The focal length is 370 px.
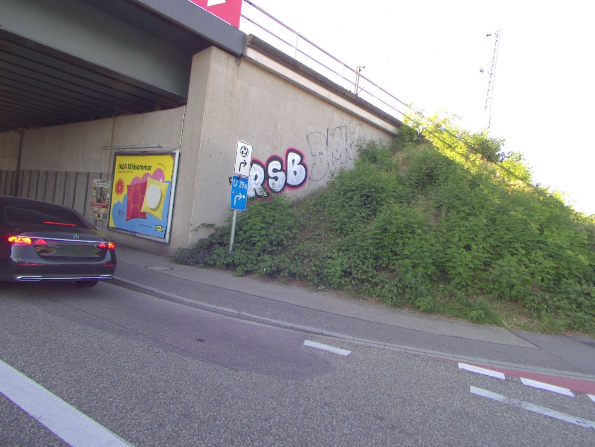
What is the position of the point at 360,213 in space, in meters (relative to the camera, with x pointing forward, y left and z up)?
(11.47, -1.97, 0.30)

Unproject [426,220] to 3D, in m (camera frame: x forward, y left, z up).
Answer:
(9.46, -3.32, 0.06)

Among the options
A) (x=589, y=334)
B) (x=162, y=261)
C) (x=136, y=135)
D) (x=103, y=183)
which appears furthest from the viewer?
(x=103, y=183)

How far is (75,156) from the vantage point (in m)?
15.6

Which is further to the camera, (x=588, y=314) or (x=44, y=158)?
(x=44, y=158)

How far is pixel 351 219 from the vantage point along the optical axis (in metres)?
10.7

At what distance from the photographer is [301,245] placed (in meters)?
9.85

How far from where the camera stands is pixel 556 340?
704 cm

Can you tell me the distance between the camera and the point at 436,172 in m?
12.9

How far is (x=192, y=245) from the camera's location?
34.9ft

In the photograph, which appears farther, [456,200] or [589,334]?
[456,200]

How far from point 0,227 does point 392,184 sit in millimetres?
9147

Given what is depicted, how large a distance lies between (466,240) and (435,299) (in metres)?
1.73

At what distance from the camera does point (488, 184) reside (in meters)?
11.7

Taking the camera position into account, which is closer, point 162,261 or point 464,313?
point 464,313

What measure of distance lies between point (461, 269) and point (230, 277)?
17.4 ft

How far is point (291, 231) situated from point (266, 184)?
2148mm

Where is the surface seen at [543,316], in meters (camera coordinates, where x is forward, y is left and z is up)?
(7.87, -5.28, -1.92)

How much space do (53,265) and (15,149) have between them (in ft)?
63.4

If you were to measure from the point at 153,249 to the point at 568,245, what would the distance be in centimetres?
1160

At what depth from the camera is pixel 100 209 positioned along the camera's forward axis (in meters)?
13.8

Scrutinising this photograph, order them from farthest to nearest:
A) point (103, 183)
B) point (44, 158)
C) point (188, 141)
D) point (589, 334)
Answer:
point (44, 158) > point (103, 183) > point (188, 141) > point (589, 334)

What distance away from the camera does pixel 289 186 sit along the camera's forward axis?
13.3 meters
